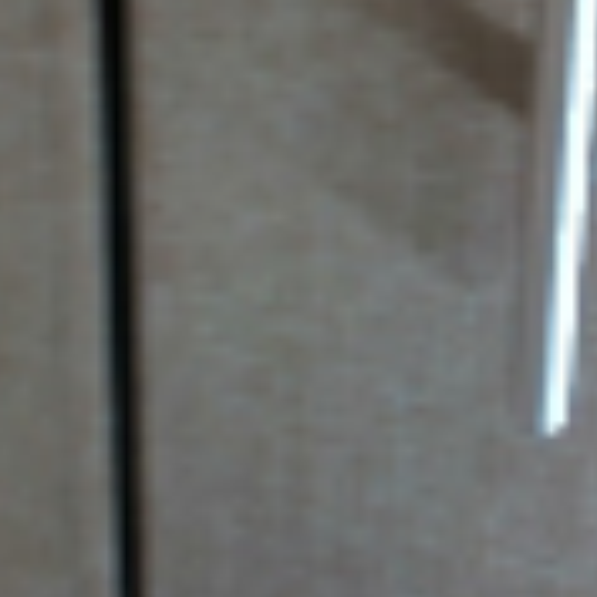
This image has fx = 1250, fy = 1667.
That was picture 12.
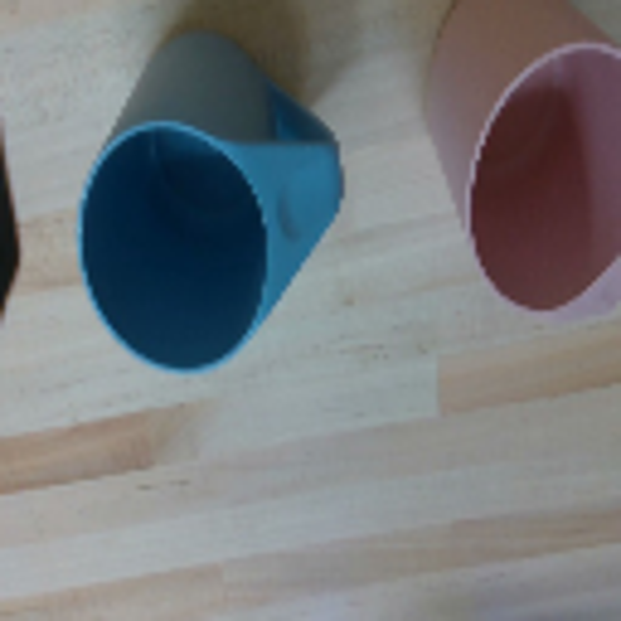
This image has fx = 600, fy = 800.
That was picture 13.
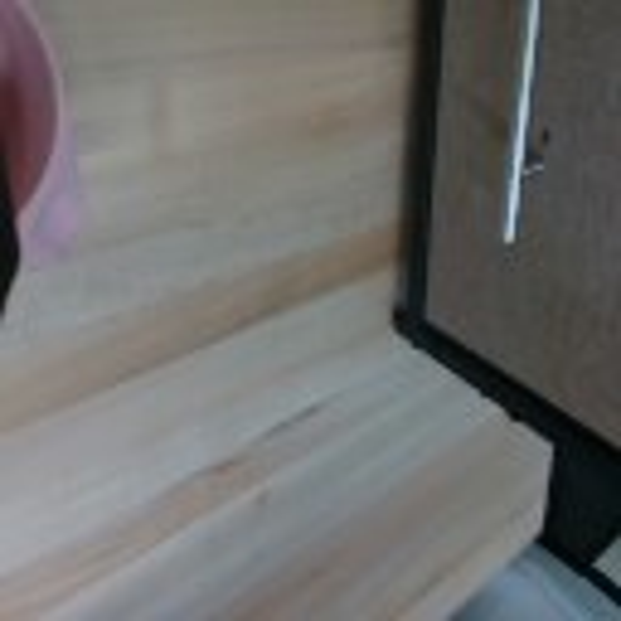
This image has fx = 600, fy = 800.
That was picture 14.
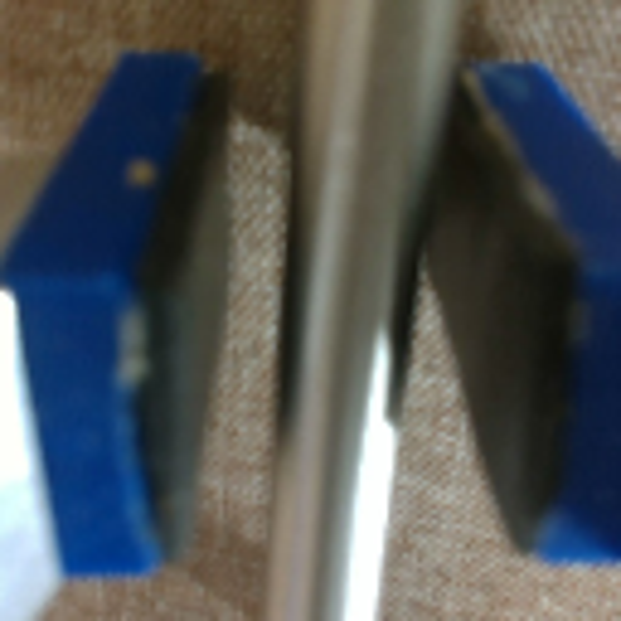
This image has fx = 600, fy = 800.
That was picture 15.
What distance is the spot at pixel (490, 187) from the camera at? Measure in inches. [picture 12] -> 10
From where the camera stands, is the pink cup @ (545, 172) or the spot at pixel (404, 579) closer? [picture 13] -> pink cup @ (545, 172)
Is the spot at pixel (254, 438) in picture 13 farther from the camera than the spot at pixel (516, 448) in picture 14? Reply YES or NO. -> NO
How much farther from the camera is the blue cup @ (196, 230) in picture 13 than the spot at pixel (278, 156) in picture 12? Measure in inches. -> 2
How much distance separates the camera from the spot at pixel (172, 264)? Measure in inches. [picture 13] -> 11
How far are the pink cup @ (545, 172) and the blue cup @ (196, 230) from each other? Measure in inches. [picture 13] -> 7
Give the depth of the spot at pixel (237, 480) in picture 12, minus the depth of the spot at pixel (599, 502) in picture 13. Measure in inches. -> -4
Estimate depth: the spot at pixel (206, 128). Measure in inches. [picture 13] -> 8
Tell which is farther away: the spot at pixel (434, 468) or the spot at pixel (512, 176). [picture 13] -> spot at pixel (434, 468)
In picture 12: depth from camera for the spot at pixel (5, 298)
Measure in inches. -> 13
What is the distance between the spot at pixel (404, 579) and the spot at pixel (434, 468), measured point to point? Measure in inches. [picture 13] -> 3
